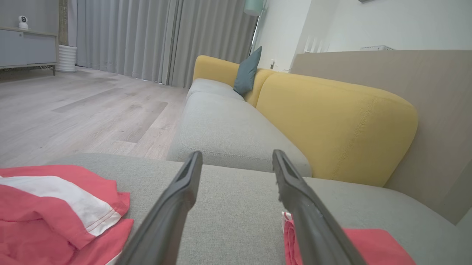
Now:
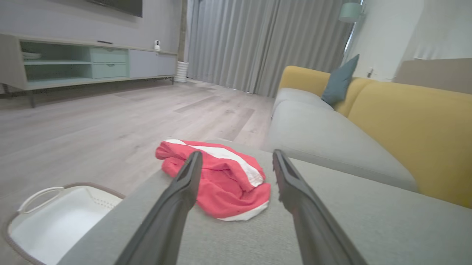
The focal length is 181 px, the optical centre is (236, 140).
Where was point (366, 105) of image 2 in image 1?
[269, 95]
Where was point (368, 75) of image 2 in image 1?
[271, 66]
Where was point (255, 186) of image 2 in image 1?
[98, 234]
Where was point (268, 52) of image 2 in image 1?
[178, 40]
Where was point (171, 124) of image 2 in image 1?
[45, 130]
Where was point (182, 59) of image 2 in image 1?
[66, 42]
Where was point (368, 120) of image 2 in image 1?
[272, 108]
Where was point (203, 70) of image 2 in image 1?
[100, 56]
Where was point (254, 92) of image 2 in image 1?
[168, 83]
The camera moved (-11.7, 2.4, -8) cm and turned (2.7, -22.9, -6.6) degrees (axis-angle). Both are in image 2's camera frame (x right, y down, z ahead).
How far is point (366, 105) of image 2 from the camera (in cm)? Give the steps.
Match in image 1: (269, 95)
Lens distortion: small
Without the rotation = (269, 95) rotated by (-2.7, 22.9, 6.6) degrees = (359, 106)
Shift in x = 359 − 366 = -7 px, too small to triangulate
Estimated depth ≈ 129.7 cm
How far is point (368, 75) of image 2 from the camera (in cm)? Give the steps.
Match in image 1: (271, 66)
Lens distortion: small
Without the rotation = (271, 66) rotated by (-2.7, 22.9, 6.6) degrees = (366, 73)
Shift in x = 366 − 368 = -2 px, too small to triangulate
Estimated depth ≈ 204.5 cm
